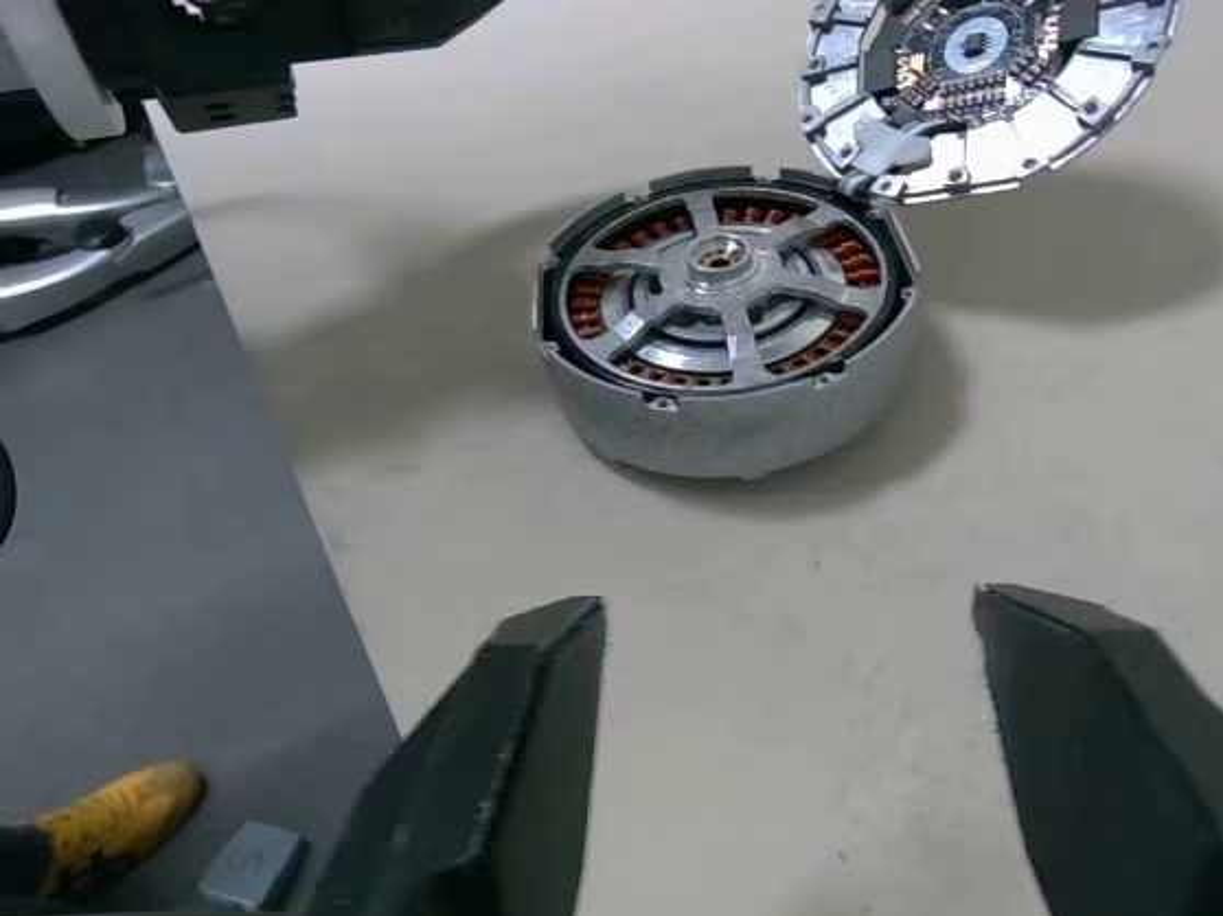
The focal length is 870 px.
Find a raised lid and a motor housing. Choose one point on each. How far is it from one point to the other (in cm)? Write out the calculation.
Raised lid: pixel (985, 77), depth: about 19.8 cm
Motor housing: pixel (728, 318), depth: about 18.9 cm
Difference across the image: about 8.4 cm
Depth difference = 19.8 - 18.9 = 0.9 cm
Total distance = sqrt(difference across the image^2 + depth difference^2) = sqrt(8.4^2 + 0.9^2) = 8.4 cm
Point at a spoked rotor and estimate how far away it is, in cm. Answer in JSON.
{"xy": [724, 268], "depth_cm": 19.6}
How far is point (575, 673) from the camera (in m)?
0.087
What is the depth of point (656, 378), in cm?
18.7
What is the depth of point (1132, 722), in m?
0.072
